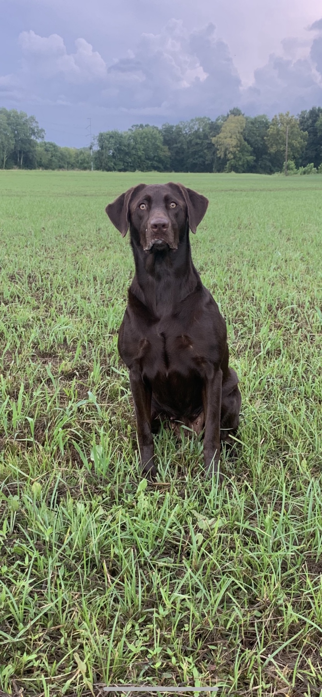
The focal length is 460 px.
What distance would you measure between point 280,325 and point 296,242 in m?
4.51

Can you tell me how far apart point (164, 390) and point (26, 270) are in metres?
3.94

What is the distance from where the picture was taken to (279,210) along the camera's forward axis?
46.6 ft

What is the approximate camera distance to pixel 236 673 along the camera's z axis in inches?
50.8

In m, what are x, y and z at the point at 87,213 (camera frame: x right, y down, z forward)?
(-2.14, -3.94, 13.38)

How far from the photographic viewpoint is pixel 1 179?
3606 centimetres

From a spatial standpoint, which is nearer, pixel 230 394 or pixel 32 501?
pixel 32 501

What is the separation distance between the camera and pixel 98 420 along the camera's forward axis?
8.81ft

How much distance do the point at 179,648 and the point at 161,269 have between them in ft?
5.16

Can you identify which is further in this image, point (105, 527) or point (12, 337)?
point (12, 337)

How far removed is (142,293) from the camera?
7.54ft

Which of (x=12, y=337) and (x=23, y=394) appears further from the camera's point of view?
(x=12, y=337)

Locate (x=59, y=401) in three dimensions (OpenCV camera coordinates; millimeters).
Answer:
(-640, 331, 2885)

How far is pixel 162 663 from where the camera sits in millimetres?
1354

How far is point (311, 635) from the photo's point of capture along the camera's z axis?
1.43 m

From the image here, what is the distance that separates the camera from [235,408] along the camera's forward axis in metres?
2.51

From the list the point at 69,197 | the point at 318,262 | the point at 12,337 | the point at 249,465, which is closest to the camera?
the point at 249,465

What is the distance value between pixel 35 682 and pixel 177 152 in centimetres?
7750

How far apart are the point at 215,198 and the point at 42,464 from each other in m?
19.6

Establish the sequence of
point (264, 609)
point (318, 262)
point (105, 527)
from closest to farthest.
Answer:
point (264, 609) → point (105, 527) → point (318, 262)

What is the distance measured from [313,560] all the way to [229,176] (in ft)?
171

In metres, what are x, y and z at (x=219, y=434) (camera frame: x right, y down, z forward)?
(0.29, 0.43, 2.29)

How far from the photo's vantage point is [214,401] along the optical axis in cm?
223
